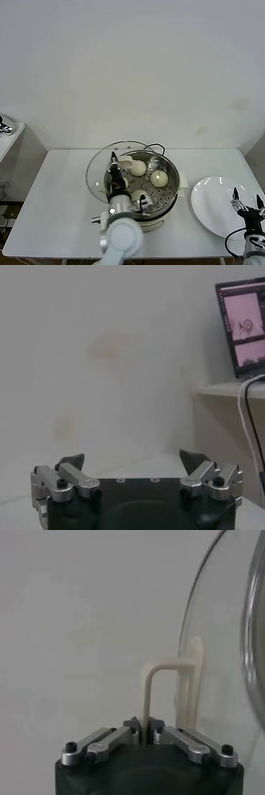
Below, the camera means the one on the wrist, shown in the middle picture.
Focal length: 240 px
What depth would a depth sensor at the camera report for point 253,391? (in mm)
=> About 480 millimeters
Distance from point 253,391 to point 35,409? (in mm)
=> About 496 millimeters
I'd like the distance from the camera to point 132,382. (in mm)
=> About 666 millimeters
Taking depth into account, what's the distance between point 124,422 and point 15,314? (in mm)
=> About 386 millimeters
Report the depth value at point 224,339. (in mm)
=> About 769 millimeters
